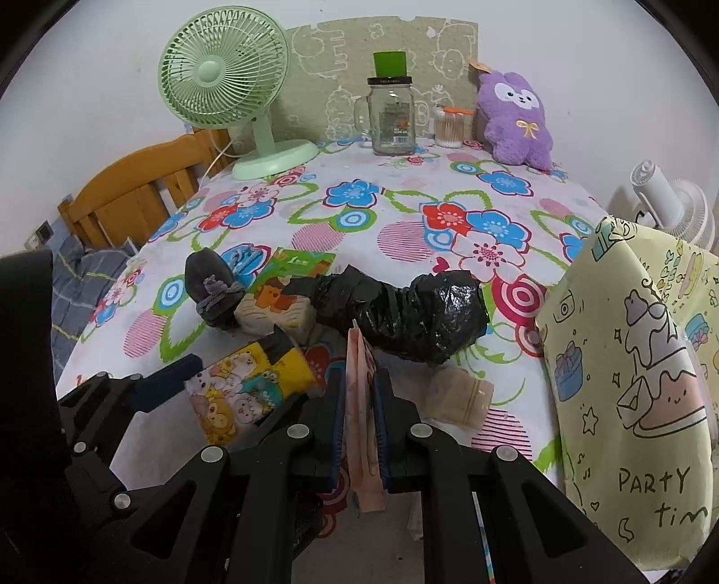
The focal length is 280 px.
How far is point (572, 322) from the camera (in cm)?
11.3
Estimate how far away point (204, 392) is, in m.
0.13
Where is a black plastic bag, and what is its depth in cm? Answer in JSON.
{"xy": [425, 321], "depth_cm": 15.1}
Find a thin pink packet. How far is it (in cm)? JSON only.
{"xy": [360, 439], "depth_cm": 10.8}
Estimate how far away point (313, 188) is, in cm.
34.8
